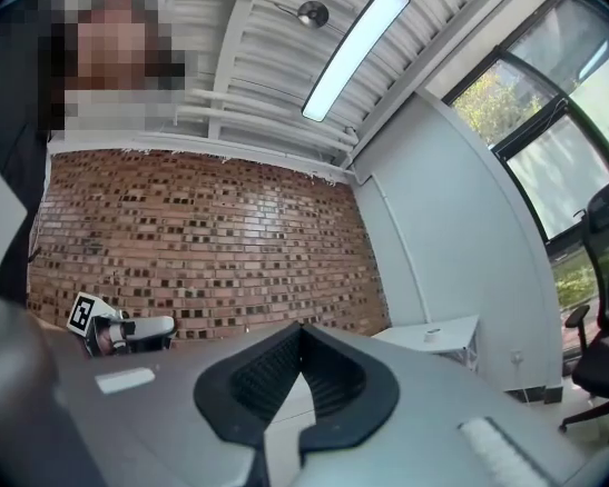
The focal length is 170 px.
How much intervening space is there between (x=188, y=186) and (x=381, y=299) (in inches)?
79.03

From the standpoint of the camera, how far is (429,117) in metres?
1.11

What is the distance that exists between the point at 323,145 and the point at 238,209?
1456 mm

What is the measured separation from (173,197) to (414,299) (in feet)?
7.08

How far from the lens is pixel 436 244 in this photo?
1.16m

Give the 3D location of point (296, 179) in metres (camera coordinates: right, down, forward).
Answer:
(-0.081, -0.672, 1.692)

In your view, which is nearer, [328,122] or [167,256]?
[167,256]

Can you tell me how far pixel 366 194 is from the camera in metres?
1.87

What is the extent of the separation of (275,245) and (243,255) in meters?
0.26

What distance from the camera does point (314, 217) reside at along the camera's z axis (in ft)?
5.18

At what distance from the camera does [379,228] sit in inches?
67.20

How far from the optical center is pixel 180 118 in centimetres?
125.4

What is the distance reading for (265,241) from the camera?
1.26 metres

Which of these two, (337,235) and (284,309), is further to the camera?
(337,235)

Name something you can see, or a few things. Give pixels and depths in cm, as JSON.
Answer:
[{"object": "table", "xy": [450, 330], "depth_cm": 78.7}]

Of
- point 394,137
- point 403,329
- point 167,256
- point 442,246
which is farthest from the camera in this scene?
point 394,137

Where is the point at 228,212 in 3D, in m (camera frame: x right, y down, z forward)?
(-0.582, -0.235, 1.213)

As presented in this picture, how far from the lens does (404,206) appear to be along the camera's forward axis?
1431 millimetres
